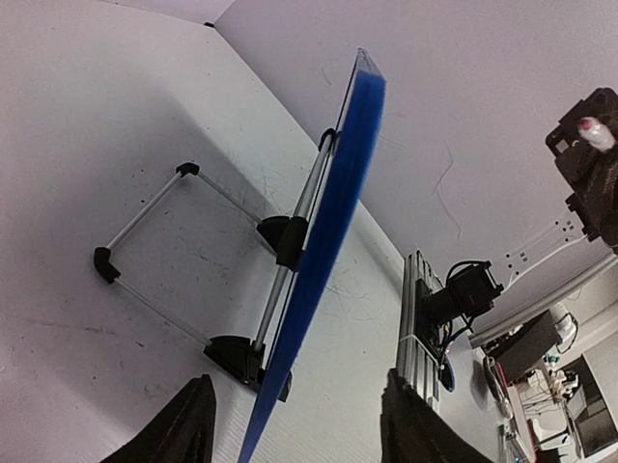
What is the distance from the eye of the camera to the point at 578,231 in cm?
42.7

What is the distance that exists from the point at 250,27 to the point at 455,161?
1.846 ft

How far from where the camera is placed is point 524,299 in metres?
0.694

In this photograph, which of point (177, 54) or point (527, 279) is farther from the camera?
point (527, 279)

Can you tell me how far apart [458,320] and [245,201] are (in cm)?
50.7

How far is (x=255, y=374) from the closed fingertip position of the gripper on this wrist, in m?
0.139

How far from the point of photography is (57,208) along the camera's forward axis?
0.186 meters

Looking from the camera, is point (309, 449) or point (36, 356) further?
point (309, 449)

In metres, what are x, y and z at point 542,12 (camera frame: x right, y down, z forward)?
(0.516, -0.457, 0.466)

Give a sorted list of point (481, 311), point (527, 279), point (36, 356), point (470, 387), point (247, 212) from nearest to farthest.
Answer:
point (36, 356) < point (247, 212) < point (481, 311) < point (470, 387) < point (527, 279)

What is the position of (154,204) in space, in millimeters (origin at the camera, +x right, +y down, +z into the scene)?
(-125, -18, 264)

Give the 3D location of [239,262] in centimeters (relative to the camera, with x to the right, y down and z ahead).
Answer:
(-5.7, 3.5, 30.6)

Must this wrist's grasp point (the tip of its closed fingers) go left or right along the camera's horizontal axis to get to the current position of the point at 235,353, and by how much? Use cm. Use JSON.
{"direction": "left", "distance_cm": 4.4}

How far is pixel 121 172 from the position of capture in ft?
0.821

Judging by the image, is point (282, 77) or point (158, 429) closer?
point (158, 429)

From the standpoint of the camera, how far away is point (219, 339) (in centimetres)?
21.1

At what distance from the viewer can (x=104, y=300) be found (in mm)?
183

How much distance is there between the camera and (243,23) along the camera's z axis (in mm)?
680

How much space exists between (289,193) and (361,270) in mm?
167

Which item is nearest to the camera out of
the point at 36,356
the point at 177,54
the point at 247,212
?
the point at 36,356

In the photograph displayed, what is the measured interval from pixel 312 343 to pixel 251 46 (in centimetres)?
67.1

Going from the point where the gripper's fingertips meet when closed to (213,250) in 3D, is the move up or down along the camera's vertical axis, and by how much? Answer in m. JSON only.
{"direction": "up", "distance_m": 0.029}

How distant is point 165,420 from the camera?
6.5 cm

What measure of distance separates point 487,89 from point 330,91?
343 millimetres

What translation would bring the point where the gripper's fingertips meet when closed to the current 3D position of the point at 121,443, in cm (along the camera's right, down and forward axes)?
(-10.1, 7.0, 4.3)

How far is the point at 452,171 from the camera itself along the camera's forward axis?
25.86 inches

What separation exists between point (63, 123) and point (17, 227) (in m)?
0.113
